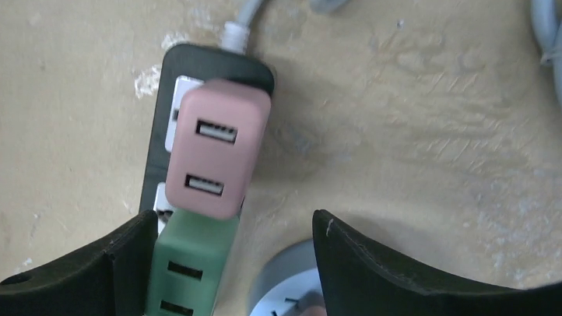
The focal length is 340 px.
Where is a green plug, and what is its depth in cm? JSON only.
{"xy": [197, 237], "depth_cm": 12.2}
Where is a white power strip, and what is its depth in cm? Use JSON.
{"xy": [183, 81], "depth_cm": 14.3}
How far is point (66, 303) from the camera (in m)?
0.070
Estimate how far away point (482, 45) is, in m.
0.153
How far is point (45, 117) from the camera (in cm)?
19.0
